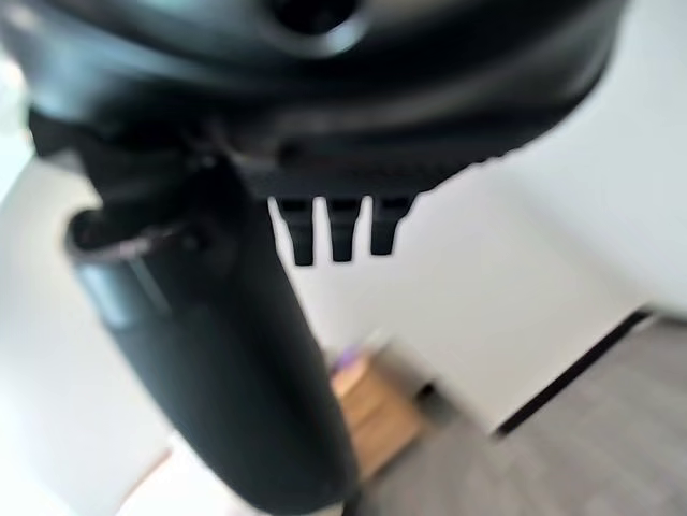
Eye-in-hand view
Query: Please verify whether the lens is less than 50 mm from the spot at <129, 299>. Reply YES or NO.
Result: NO
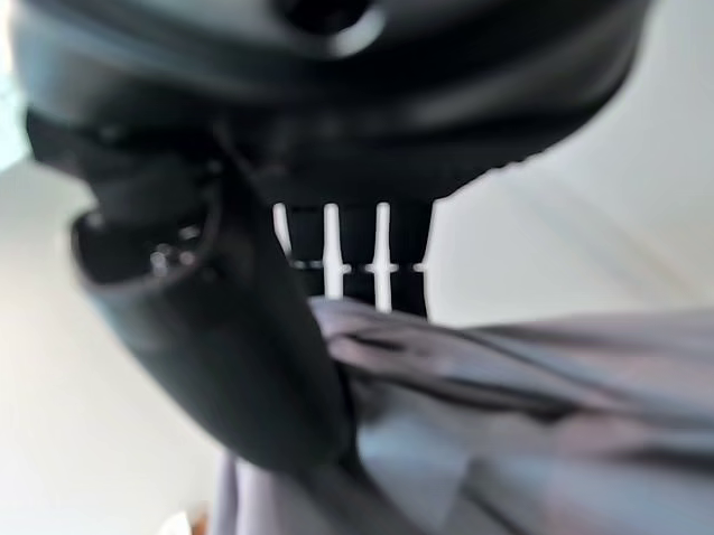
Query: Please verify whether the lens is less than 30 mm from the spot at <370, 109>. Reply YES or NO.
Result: NO
